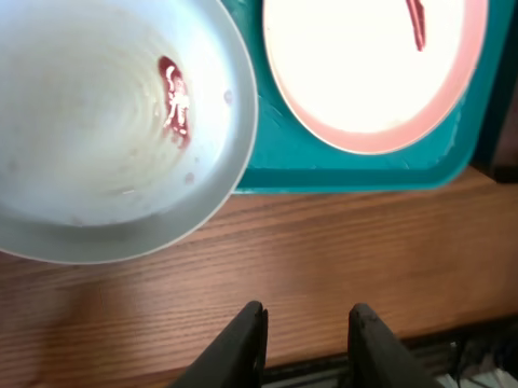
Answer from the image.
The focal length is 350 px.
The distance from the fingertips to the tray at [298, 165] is 196 mm.
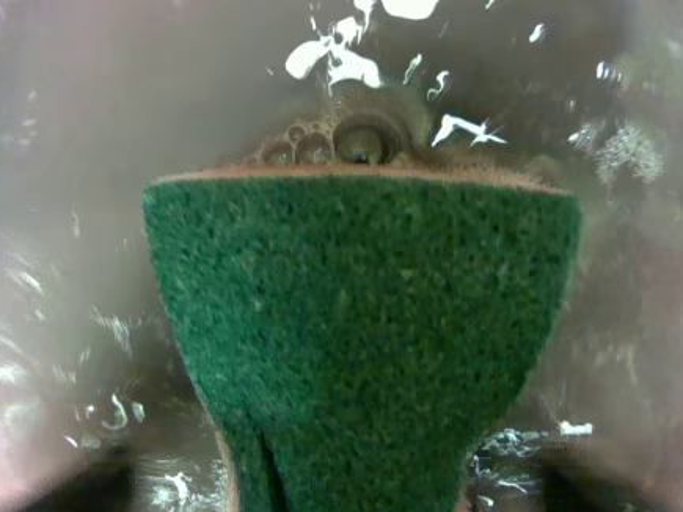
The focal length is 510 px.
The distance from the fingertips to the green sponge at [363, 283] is 45 mm.
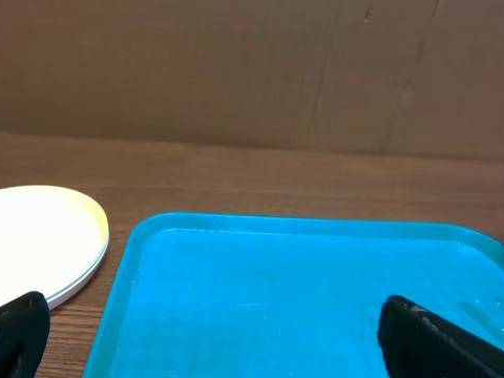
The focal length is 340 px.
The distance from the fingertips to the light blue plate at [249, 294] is 228 mm.
